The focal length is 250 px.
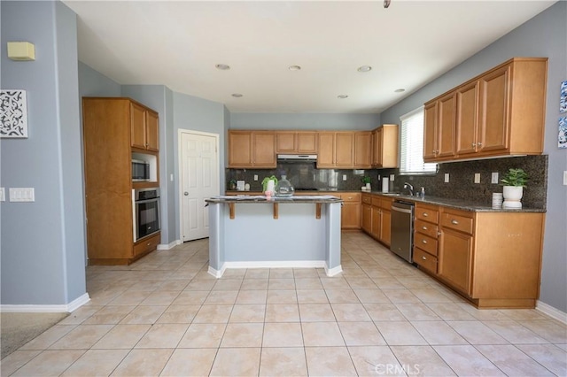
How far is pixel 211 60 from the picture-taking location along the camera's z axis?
3.23 m

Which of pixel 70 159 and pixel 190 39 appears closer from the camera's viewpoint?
pixel 70 159

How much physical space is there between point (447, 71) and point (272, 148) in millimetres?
3463

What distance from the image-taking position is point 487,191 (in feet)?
9.15

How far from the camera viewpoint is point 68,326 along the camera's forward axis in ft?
6.73

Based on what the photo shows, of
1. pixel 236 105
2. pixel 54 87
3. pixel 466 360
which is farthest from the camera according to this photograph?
pixel 236 105

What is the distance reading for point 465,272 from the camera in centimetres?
239

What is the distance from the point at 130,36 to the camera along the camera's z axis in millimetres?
2689

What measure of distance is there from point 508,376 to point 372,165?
453 cm

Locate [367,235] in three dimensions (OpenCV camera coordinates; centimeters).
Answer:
(173, 98, 522)

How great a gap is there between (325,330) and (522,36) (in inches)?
129

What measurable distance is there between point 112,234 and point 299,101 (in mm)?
3893

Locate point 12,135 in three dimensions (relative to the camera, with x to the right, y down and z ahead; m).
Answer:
(-2.29, -0.45, 2.14)

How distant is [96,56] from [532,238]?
200 inches

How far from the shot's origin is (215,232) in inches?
123

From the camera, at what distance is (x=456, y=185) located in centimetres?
331

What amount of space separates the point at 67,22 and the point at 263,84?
245 cm

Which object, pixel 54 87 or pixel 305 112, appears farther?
pixel 305 112

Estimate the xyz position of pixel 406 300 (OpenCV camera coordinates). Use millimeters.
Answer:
(1214, 1109, 2498)

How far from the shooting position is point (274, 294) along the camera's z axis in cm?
262

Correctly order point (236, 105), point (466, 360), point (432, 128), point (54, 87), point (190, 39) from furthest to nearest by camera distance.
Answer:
point (236, 105), point (432, 128), point (190, 39), point (54, 87), point (466, 360)

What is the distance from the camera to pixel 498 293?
2.31m

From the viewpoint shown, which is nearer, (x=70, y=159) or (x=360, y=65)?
(x=70, y=159)
